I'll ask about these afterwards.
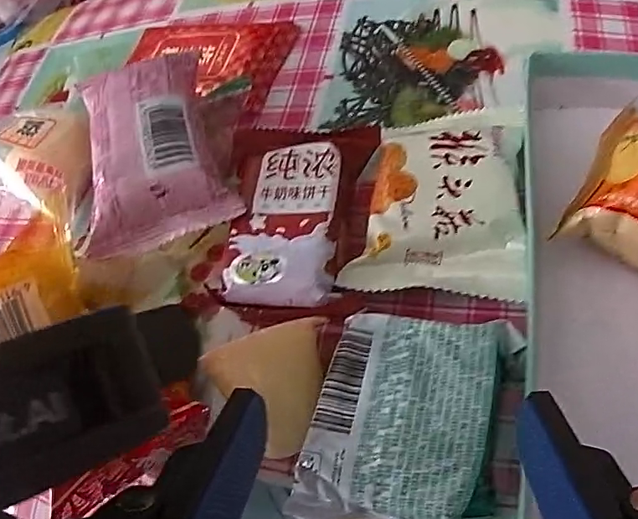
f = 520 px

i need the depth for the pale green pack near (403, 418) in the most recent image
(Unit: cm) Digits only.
13.6
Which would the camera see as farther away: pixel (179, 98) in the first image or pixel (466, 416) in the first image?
pixel (179, 98) in the first image
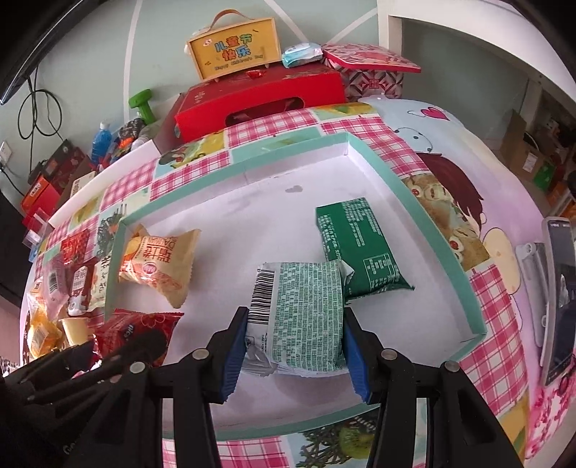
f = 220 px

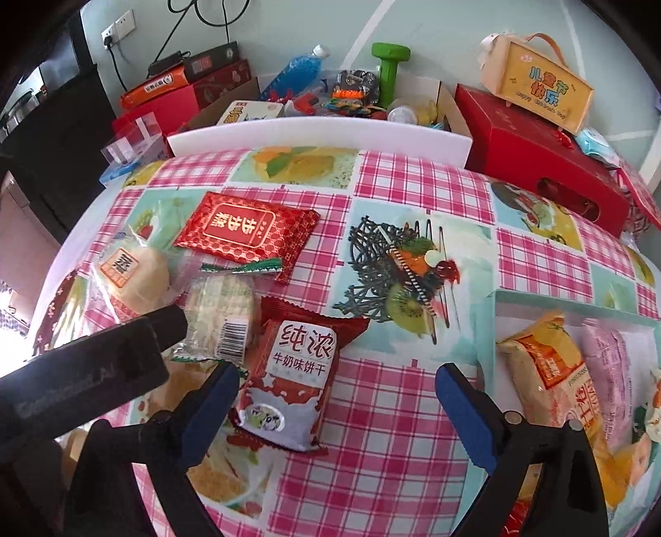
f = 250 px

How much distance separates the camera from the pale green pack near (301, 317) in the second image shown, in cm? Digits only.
10.7
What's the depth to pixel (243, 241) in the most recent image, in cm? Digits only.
17.7
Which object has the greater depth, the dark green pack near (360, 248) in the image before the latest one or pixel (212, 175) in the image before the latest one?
pixel (212, 175) in the image before the latest one
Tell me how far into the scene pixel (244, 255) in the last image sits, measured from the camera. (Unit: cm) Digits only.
17.2
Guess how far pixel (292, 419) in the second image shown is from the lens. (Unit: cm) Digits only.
11.8
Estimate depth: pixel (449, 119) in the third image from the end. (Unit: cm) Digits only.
20.5
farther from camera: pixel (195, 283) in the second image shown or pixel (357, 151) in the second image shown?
pixel (357, 151) in the second image shown
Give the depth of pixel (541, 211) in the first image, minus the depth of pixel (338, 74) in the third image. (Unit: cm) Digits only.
-16.1
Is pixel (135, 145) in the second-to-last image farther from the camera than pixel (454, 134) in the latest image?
Yes
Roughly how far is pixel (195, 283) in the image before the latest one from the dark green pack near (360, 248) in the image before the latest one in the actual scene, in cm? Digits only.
14.1
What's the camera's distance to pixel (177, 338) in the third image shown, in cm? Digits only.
10.7
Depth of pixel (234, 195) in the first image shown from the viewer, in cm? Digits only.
19.2
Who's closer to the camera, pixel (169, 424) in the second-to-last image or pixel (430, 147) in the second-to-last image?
pixel (169, 424) in the second-to-last image
